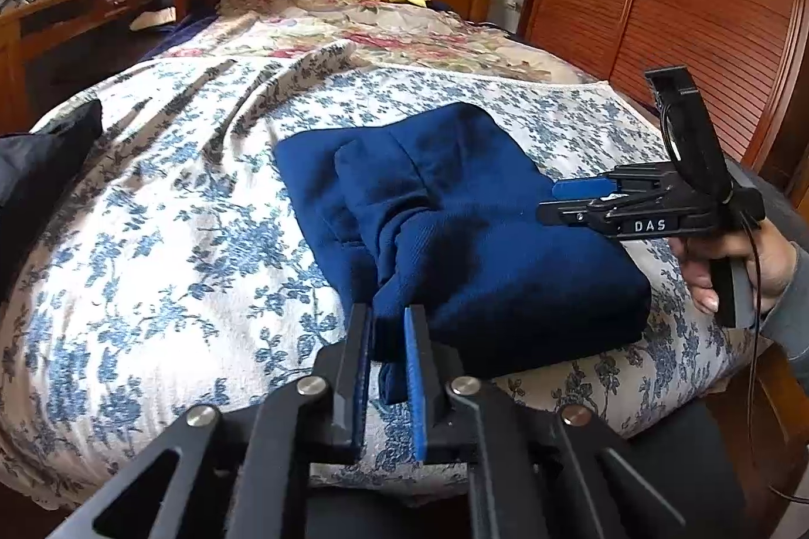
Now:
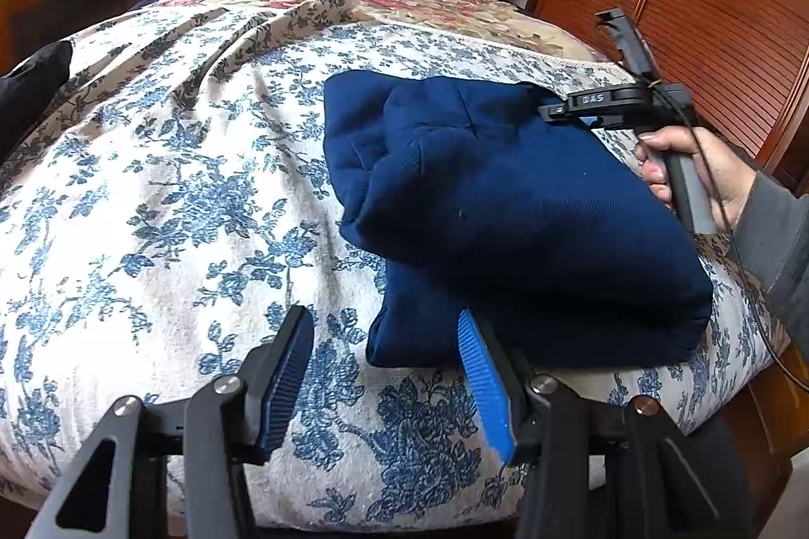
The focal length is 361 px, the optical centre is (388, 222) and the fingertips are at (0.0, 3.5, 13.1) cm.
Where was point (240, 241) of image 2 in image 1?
[276, 272]
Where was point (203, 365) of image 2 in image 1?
[258, 356]
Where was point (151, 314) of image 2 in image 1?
[217, 324]
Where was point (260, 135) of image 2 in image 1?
[281, 187]
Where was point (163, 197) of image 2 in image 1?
[211, 240]
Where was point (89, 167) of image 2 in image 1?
[140, 216]
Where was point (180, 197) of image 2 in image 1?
[224, 239]
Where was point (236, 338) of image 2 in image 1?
[280, 337]
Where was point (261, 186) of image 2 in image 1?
[286, 229]
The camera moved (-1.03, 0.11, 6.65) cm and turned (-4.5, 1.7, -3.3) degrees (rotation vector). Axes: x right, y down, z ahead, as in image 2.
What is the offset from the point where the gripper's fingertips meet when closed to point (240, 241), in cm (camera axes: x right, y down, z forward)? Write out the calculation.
In image 1: (276, 272)
Lens distortion: too large to triangulate
Estimated depth ≈ 17.3 cm
Right of the camera ≈ -7.5 cm
Down from the camera ≈ 1.0 cm
From the fingertips = (right, down, depth) − fingertips = (-7.5, 1.0, 17.3) − (0.0, 3.5, 13.1) = (-7.5, -2.5, 4.2) cm
If I closed now, would that point be between the fingertips? no
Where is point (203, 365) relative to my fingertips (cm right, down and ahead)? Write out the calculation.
In image 1: (258, 356)
Lens distortion: too large to triangulate
Estimated depth ≈ 11.6 cm
Right of the camera ≈ -7.0 cm
Down from the camera ≈ 5.4 cm
From the fingertips = (right, down, depth) − fingertips = (-7.0, 5.4, 11.6) − (0.0, 3.5, 13.1) = (-7.0, 1.9, -1.5) cm
If I closed now, would that point be between the fingertips? no
